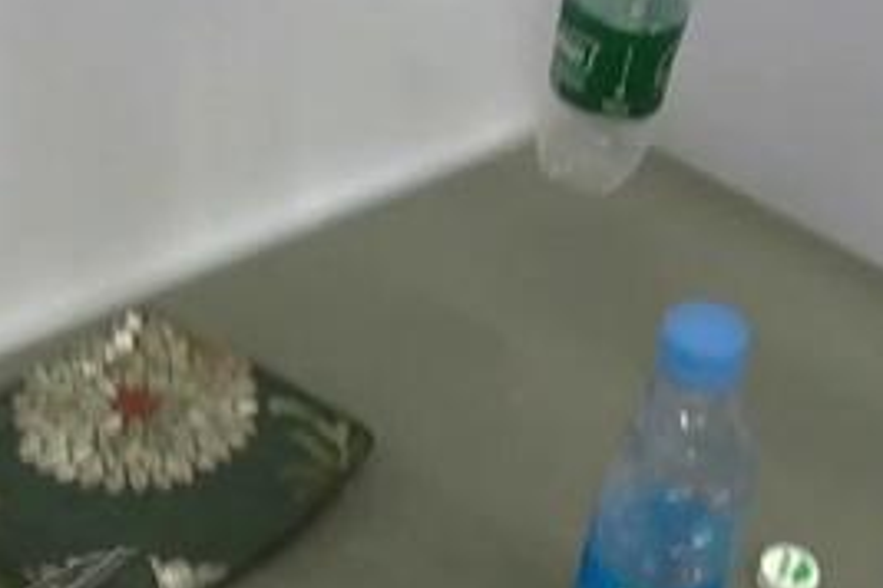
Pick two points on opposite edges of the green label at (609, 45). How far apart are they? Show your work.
Physical size ≈ 6.0 cm
Endpoints: (556, 35), (673, 59)
Size in the image = √((673 - 556)² + (59 - 35)²) = 119 px
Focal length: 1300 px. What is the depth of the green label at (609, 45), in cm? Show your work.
Depth = focal length × physical size / size in the image = 1300 × 6.0 / 119 = 65.5 cm
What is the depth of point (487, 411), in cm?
78.1
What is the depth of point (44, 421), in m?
0.722
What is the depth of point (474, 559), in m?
0.685
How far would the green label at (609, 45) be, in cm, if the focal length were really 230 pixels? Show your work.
Depth = focal length × physical size / size in the image = 230 × 6.0 / 119 = 11.6 cm
